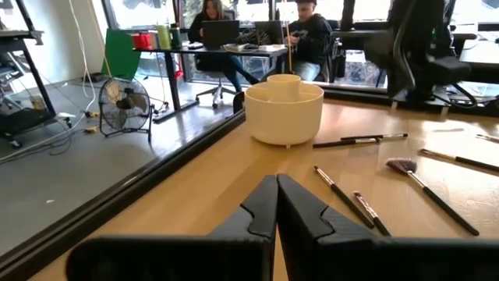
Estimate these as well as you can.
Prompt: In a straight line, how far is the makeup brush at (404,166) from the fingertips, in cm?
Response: Around 36.4 centimeters, I'd say.

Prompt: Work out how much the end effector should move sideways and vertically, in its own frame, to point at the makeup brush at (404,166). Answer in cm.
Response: It's 22.8 centimeters to the right and 11.4 centimeters down in the gripper's frame.

